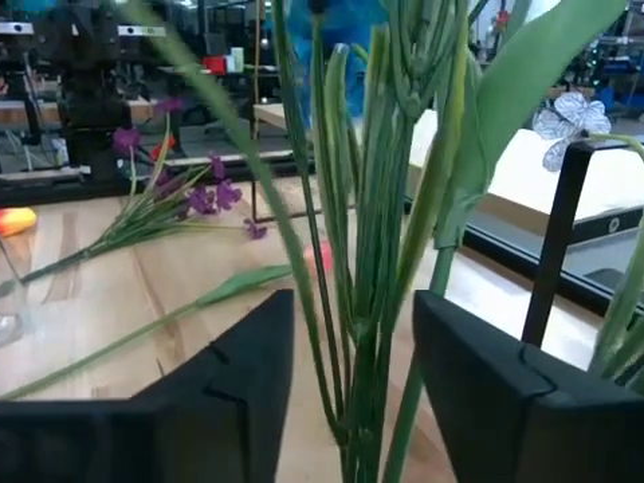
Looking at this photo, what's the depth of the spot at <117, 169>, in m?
Roughly 0.629 m from the viewpoint.
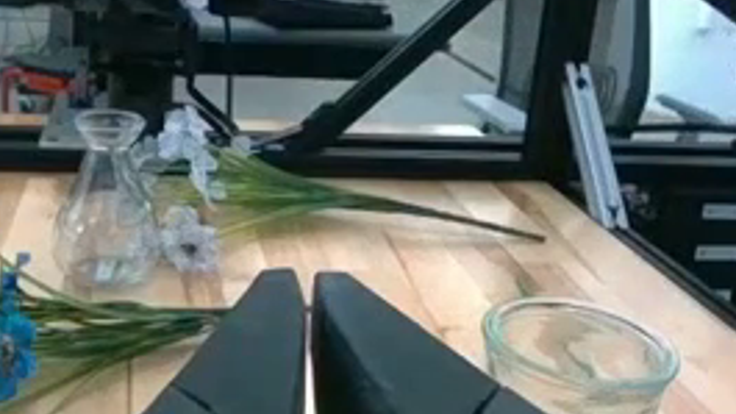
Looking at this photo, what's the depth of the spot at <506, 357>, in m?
Roughly 0.233 m from the viewpoint.
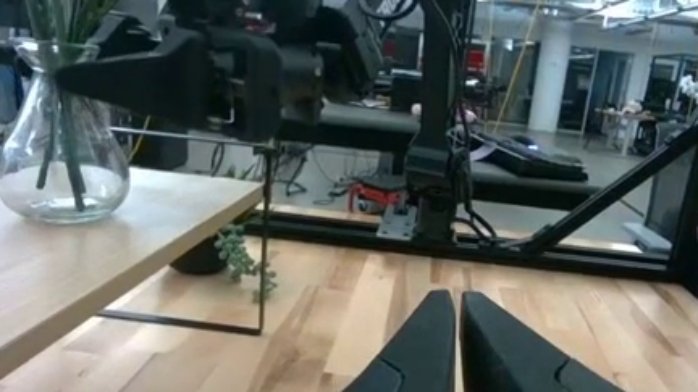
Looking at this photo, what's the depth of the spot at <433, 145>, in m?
Roughly 0.667 m from the viewpoint.
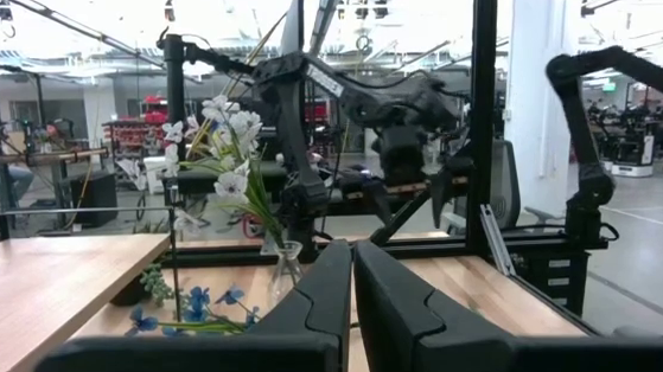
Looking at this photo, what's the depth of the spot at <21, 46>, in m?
Roughly 3.828 m from the viewpoint.
